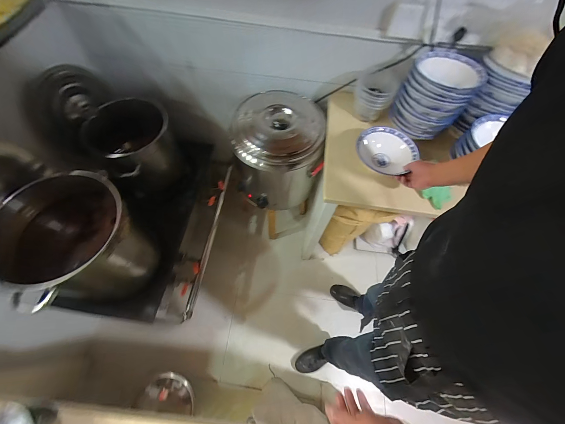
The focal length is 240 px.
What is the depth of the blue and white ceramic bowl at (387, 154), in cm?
81.6
